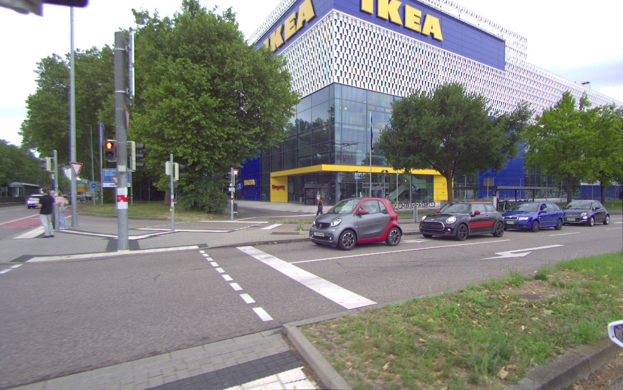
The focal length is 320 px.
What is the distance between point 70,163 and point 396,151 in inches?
971

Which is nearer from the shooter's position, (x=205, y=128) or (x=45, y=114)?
(x=205, y=128)

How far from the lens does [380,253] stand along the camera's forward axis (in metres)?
8.64

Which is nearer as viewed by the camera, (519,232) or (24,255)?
(24,255)

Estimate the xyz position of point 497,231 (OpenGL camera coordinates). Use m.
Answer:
(7.54, -1.36, -13.13)

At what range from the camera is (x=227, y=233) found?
13.4 metres

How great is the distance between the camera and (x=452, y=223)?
11.8m

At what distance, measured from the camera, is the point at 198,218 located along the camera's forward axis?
2201 cm

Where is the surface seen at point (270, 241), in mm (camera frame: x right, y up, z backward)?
(-1484, -1435, -10890)

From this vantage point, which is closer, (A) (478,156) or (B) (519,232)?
(B) (519,232)

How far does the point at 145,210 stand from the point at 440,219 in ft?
77.9

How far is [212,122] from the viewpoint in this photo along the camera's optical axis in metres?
23.4

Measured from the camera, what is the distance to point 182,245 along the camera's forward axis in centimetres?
1007

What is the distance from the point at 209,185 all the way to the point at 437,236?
18745 millimetres

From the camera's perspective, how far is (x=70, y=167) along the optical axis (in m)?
16.0

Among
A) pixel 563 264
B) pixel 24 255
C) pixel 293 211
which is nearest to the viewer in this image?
pixel 563 264

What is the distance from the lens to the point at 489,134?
924 inches

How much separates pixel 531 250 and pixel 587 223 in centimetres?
1358

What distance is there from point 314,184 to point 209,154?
21550 mm

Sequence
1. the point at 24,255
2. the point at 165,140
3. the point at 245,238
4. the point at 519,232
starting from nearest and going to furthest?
the point at 24,255 → the point at 245,238 → the point at 519,232 → the point at 165,140

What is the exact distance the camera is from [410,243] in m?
10.5

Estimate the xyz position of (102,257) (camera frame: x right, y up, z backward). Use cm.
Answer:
(-546, -149, -825)

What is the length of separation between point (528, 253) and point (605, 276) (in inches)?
115
